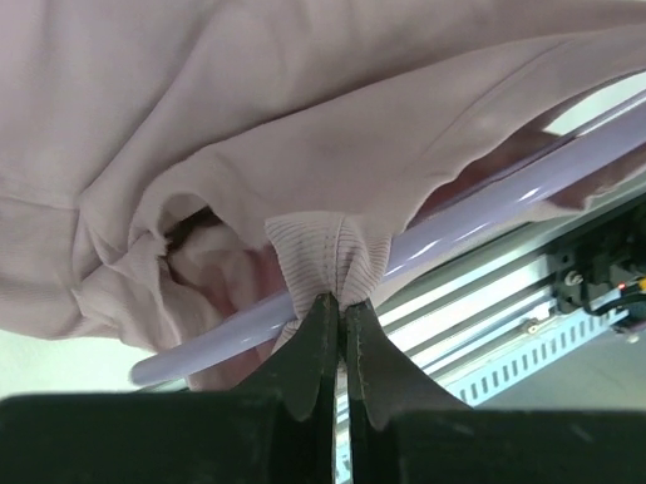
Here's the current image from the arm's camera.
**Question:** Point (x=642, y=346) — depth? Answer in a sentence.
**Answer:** Looking through the camera, point (x=642, y=346) is about 18.8 inches away.

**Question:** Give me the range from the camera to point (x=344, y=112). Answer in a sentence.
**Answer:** The estimated depth of point (x=344, y=112) from the camera is 10.2 inches.

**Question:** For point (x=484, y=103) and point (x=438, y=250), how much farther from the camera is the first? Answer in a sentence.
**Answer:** Behind point (x=438, y=250), at a greater camera distance, sits point (x=484, y=103), by 3.5 inches.

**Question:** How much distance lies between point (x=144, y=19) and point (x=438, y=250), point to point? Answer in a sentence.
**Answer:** In the real scene, point (x=144, y=19) and point (x=438, y=250) are separated by 7.2 inches, point to point.

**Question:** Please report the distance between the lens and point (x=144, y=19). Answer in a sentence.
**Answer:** The camera sees point (x=144, y=19) at a depth of 9.2 inches.

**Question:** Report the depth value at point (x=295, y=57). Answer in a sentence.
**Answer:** Seen from the camera, point (x=295, y=57) lies at a depth of 9.7 inches.

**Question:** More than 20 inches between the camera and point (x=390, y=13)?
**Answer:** No.

